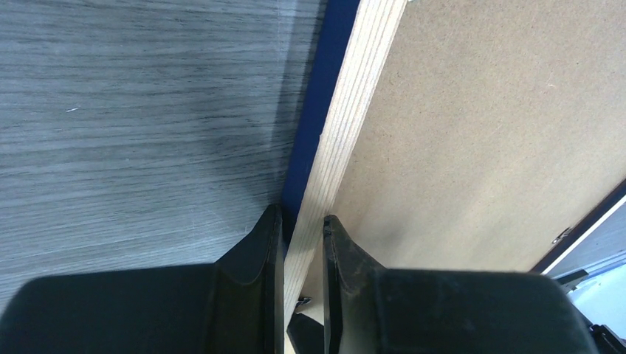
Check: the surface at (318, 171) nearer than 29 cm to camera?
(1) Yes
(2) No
1
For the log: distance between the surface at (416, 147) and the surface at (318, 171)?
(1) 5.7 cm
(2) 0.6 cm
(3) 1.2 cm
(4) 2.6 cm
1
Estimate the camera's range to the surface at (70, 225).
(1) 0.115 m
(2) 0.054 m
1
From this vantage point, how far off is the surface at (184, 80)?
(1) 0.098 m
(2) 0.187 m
1
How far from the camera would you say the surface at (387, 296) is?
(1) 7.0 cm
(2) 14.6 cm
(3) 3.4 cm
3
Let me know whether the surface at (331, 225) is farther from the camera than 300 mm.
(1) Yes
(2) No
2
